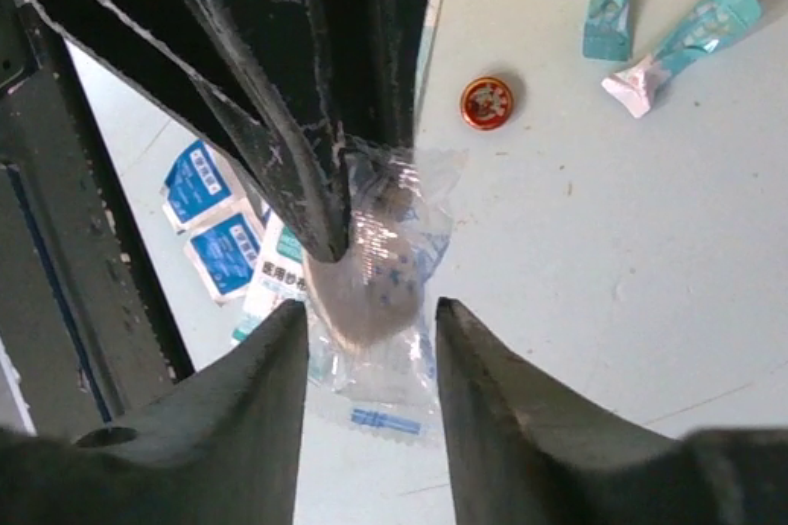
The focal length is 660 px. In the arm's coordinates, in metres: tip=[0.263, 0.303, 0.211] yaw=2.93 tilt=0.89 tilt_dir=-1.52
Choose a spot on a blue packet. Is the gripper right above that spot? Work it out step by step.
Blue packet: pixel (724, 15)
Going straight down, the gripper lands at: (371, 310)
Gap right in the picture: about 0.103 m
Gap up in the picture: about 0.106 m
Picture right, in the arm's axes = (cos(yaw), sin(yaw)) = (cos(2.93), sin(2.93)) = (-0.978, 0.210)
Picture up, in the arm's axes = (-sin(yaw), cos(yaw)) = (-0.210, -0.978)
Move = gap right * picture right + gap up * picture up = 0.103 * (-0.978, 0.210) + 0.106 * (-0.210, -0.978) = (-0.123, -0.082) m
Target = tip + move = (0.263, 0.303) + (-0.123, -0.082) = (0.140, 0.221) m
Length of the move = sqrt((-0.123)^2 + (-0.082)^2) = 0.148 m
Lined up (within 0.02 m)? 0.148 >= 0.02, so no
